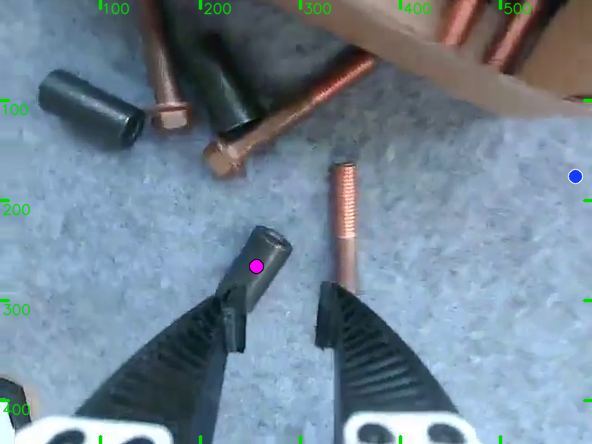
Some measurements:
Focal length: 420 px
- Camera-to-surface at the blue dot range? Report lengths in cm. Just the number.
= 16.5
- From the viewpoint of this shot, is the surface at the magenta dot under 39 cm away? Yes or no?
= yes
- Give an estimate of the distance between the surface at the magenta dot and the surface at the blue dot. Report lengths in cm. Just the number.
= 13.0
